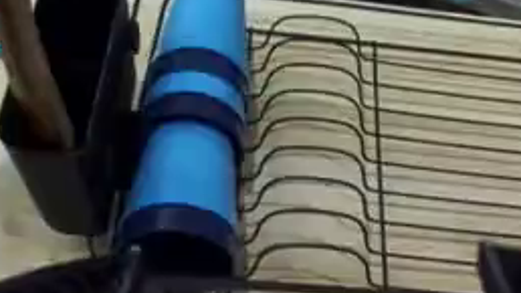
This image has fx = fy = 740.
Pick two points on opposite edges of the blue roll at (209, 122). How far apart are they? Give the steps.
Actual size ≈ 6.8 cm
Opposite edges: (145, 119), (246, 124)
Apparent size = sqrt((246 - 145)^2 + (124 - 119)^2) = 101 px
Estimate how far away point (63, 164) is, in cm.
41.6
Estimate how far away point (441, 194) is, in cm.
59.0
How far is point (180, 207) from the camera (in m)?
0.440
